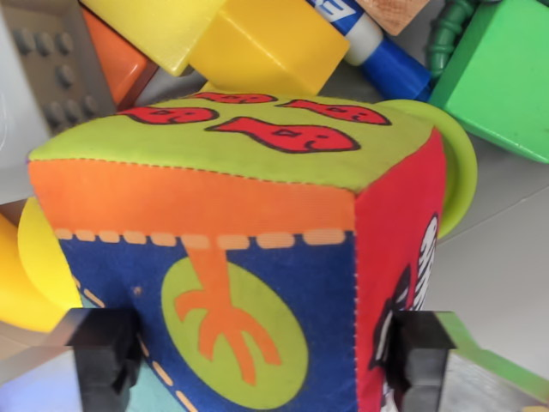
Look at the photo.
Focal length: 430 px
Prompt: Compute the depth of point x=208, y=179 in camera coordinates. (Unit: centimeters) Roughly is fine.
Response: 8 cm

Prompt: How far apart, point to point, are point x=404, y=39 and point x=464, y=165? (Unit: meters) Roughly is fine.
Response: 0.06 m

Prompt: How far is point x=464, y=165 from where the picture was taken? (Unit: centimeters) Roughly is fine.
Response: 15 cm

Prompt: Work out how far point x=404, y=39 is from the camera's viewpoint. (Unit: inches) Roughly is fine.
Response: 7 in

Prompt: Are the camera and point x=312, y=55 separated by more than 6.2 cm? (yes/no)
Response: yes

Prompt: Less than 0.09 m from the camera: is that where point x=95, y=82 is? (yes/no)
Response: no

